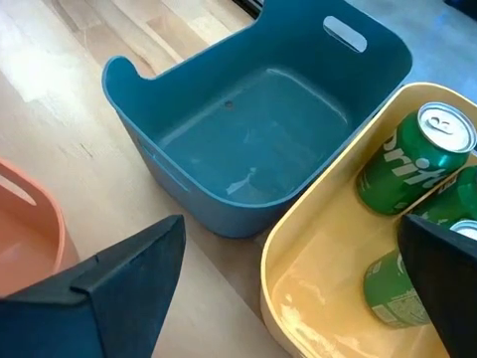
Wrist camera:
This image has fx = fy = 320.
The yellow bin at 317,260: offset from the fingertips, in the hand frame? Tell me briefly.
1.6 inches to the right, 5.3 inches down and 7.0 inches forward, relative to the hand.
